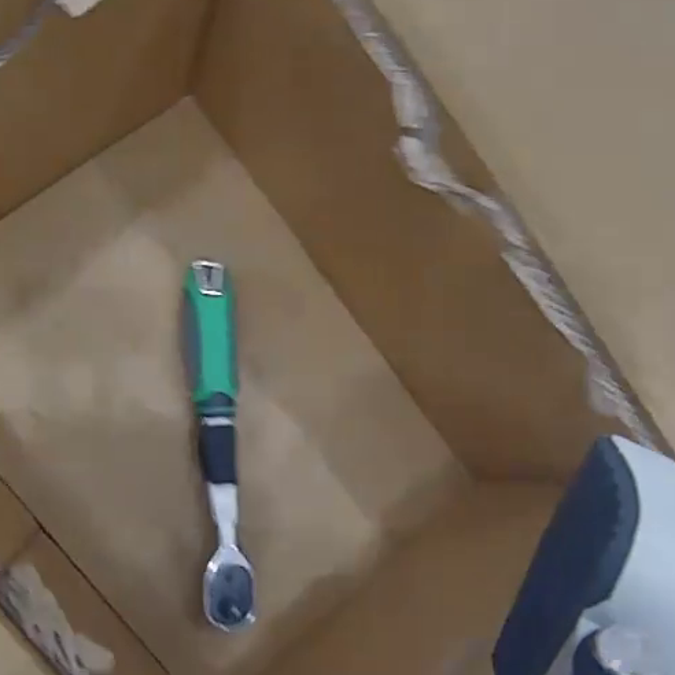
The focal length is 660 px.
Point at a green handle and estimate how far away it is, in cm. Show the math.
Location: (213, 375)
Edges: (203, 261), (215, 415)
Size in the image = √((215 − 203)² + (415 − 261)²) = 154 px
True size ≈ 8.6 cm
Depth = focal length × true size / size in the image = 660 × 8.6 / 154 = 36.9 cm
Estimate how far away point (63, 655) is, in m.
0.21
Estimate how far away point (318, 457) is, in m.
0.39
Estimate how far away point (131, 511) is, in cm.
36.5
